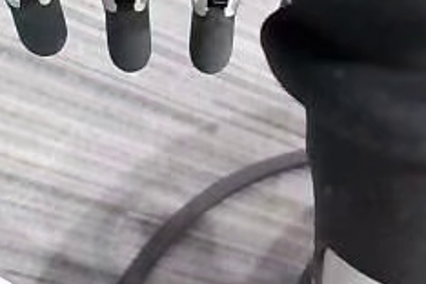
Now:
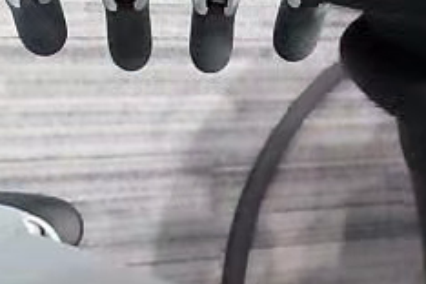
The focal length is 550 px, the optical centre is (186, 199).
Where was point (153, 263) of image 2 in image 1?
[40, 279]
